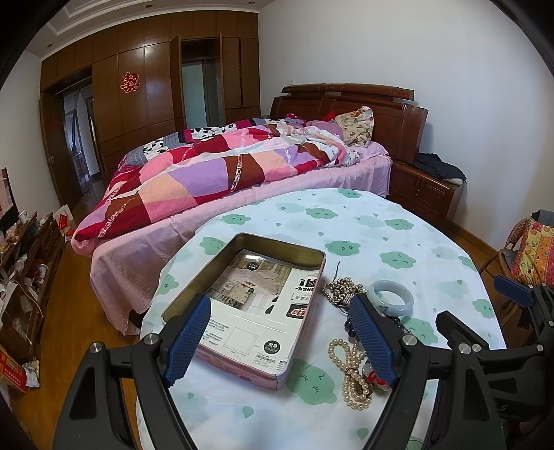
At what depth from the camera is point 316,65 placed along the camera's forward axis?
1.88 metres

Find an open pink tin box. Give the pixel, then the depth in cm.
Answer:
(259, 337), 23.9 cm

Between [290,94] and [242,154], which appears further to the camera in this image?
[290,94]

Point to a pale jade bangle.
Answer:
[391,298]

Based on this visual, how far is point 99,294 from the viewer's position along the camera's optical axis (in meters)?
0.62

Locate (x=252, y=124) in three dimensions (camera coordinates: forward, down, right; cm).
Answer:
(200.5, -119.5, -27.7)

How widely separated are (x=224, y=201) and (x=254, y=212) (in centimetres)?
44.1

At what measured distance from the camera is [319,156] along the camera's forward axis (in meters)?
1.19

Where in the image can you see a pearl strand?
(351, 373)

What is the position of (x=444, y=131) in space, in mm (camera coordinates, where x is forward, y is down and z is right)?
(1136, -843, 1298)

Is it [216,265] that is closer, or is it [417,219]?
[216,265]

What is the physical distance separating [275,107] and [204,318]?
9.828ft

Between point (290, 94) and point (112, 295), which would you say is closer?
point (112, 295)

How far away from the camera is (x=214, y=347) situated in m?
0.22

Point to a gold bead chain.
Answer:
(342, 289)

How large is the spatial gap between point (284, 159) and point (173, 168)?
57.2cm

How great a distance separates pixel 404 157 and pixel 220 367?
1.73m

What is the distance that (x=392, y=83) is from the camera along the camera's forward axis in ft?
4.29

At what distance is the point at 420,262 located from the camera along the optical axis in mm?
332

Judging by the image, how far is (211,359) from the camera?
18.9 centimetres

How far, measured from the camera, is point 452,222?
4.448 feet
